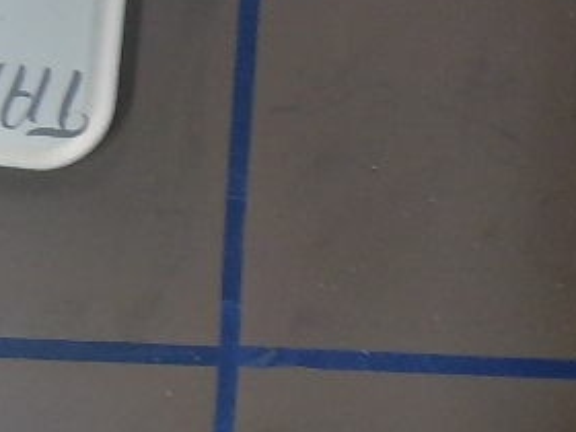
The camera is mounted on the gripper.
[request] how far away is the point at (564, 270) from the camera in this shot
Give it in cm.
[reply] The depth is 47.3 cm.
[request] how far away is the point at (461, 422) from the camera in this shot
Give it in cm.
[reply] It's about 46.8 cm away.
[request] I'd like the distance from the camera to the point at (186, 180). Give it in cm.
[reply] It's roughly 45.2 cm from the lens.
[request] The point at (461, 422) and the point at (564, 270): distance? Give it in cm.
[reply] About 9.1 cm apart.
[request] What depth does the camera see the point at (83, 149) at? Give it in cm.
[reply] Around 44.0 cm.
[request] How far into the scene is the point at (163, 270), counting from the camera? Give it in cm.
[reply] 45.2 cm, roughly.
